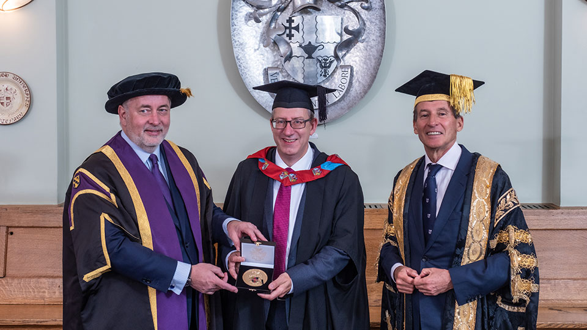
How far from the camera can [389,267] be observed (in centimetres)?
242

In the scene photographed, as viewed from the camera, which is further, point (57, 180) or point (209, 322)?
point (57, 180)

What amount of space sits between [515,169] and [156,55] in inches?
108

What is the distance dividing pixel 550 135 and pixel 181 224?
2756mm

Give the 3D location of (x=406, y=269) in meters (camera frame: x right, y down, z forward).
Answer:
(0.51, 0.48, 2.29)

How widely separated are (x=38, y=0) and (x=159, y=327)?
2529 millimetres

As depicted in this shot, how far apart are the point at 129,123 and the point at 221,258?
84 cm

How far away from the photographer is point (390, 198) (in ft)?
8.60

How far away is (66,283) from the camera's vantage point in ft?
7.46

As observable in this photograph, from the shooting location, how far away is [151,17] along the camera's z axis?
144 inches

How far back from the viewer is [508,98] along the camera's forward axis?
12.0ft

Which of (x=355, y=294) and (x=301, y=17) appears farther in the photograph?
(x=301, y=17)

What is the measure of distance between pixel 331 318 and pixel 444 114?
3.72ft

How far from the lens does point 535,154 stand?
368 centimetres

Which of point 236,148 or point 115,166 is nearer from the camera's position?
point 115,166

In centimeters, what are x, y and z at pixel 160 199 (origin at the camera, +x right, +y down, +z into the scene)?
(-61, 16, 231)

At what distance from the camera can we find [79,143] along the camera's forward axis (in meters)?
3.69

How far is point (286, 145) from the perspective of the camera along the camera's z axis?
252 cm

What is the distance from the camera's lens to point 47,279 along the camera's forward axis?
11.2 feet

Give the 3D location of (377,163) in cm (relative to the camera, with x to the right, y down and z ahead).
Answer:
(62, -1, 371)

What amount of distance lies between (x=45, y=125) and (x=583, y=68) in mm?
3734
